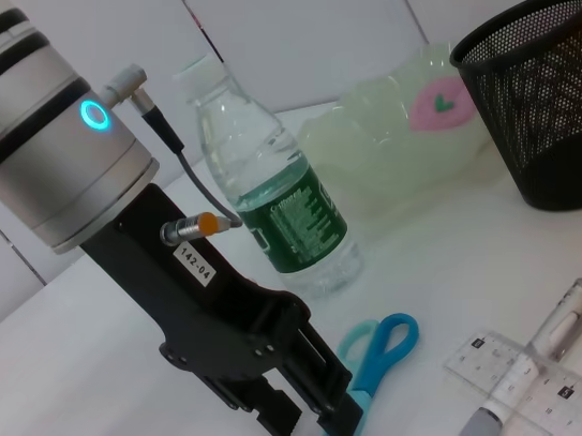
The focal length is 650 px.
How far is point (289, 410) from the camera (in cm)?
34.0
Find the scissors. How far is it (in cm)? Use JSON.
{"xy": [373, 363], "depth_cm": 34.5}
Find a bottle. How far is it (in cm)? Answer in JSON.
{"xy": [262, 170], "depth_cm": 40.9}
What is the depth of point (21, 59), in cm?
24.4
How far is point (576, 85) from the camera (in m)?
0.339
